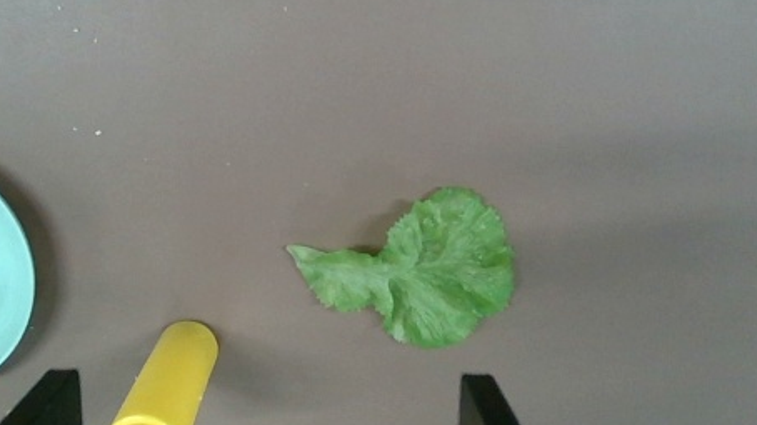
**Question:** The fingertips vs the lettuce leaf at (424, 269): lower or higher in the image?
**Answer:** lower

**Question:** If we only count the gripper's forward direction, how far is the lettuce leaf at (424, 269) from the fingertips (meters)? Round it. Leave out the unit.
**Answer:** 0.32

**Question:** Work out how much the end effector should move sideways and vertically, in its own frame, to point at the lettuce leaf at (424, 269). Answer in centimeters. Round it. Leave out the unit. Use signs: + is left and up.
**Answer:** [-9, -7]

